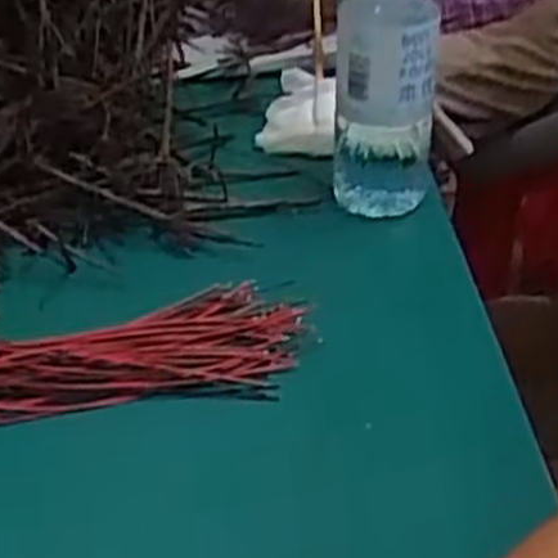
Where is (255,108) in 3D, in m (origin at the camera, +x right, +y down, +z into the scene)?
(-0.019, -0.140, 0.880)

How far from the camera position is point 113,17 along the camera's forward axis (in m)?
0.82

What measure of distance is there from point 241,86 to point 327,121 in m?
0.10

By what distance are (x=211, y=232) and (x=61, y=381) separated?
18.3cm

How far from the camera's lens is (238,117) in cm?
86.1

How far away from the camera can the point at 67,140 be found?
71.0 cm

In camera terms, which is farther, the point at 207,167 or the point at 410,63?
the point at 207,167

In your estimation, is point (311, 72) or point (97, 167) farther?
point (311, 72)

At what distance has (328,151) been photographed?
0.82 m

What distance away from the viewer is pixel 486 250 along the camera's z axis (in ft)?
5.34

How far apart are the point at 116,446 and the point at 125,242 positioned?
19.4 centimetres

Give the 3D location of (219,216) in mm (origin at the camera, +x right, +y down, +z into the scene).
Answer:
(-41, -42, 717)

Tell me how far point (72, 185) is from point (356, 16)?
216 mm

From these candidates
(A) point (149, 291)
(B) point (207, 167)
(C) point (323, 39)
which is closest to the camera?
(A) point (149, 291)

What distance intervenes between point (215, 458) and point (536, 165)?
1116mm

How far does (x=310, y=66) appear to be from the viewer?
3.092 feet

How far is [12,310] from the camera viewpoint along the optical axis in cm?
64.9

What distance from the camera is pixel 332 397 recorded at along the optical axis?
22.43 inches

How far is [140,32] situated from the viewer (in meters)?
0.87

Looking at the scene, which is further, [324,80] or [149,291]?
[324,80]

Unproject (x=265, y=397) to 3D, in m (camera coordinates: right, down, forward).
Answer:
(-0.007, 0.066, 0.567)

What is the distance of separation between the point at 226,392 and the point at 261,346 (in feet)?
0.12

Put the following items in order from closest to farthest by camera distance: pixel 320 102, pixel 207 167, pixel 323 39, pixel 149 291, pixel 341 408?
1. pixel 341 408
2. pixel 149 291
3. pixel 207 167
4. pixel 320 102
5. pixel 323 39
